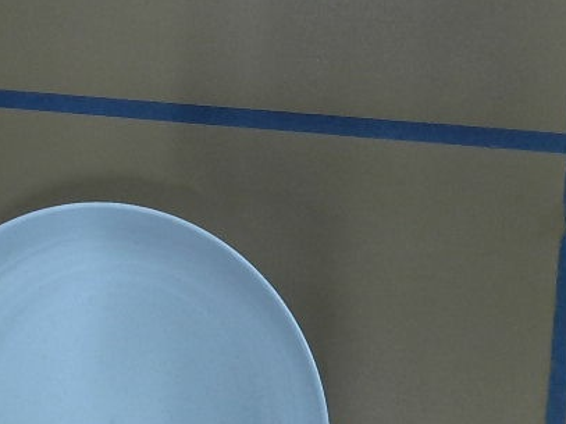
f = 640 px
How far is pixel 355,175 away from pixel 95,370?
A) 367 millimeters
B) 171 millimeters
Answer: B
Guess how far pixel 95,370 is from the lens.
A) 340 millimeters
B) 213 millimeters
Answer: A
Find the depth of pixel 251,114.
A) 338 millimeters
B) 241 millimeters
C) 172 millimeters
D) 123 millimeters
Answer: A
Taking depth into account, what's the distance between pixel 251,114 and pixel 402,13?
A) 195 millimeters
B) 95 millimeters
Answer: B
Quick one: depth of pixel 435,28?
A) 172 millimeters
B) 331 millimeters
Answer: B
Depth reading at pixel 271,132?
A) 338 millimeters
B) 190 millimeters
Answer: A
In this image, is pixel 402,13 over 100 millimeters away from the camera?
A) Yes
B) No
Answer: A
What's the length of the vector from pixel 174,216 to pixel 271,132?
A) 463 millimeters
B) 245 millimeters
C) 129 millimeters
D) 68 millimeters
Answer: D
